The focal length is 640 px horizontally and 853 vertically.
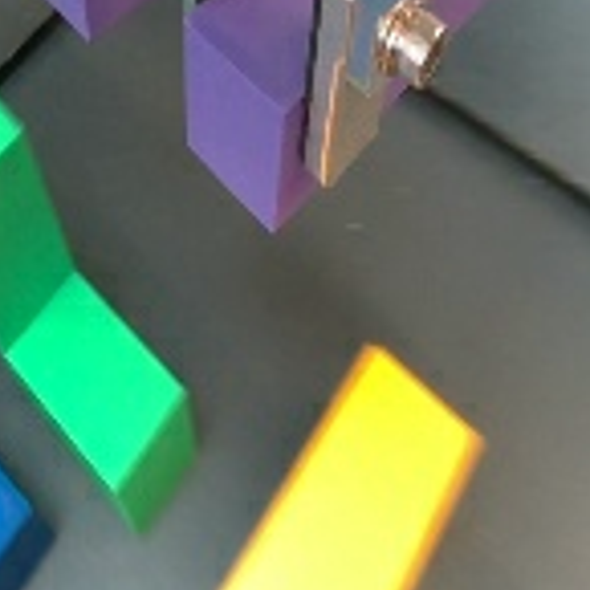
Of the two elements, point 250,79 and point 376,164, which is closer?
point 250,79

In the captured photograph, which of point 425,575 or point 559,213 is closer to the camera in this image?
point 425,575

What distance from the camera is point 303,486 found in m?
0.194

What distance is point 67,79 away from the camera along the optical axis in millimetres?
295

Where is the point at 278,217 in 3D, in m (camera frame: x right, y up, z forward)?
(-0.004, 0.014, 0.153)

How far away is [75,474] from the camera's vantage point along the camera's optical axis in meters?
0.228

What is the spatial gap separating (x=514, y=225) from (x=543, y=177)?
2.5 cm

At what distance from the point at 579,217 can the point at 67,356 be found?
21.2 cm

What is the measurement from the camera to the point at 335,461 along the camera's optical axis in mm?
196

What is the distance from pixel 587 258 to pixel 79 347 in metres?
0.203

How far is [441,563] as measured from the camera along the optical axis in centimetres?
22.5

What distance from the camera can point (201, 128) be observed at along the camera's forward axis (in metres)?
0.157

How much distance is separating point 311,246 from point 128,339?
0.094 m

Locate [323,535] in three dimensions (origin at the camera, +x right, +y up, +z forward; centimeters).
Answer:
(0.8, -5.1, 18.9)

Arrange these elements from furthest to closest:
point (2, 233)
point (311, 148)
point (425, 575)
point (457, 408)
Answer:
1. point (457, 408)
2. point (425, 575)
3. point (2, 233)
4. point (311, 148)

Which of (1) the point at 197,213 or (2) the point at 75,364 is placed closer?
(2) the point at 75,364

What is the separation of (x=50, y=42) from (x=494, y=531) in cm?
25.5

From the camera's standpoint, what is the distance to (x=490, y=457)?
0.785 ft

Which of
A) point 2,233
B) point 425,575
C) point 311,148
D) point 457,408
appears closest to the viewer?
point 311,148

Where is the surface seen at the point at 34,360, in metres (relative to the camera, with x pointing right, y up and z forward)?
(-0.081, -0.015, 0.194)

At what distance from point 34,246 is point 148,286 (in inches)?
2.99

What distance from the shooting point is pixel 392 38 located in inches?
4.54

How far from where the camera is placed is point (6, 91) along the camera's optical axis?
29.0cm
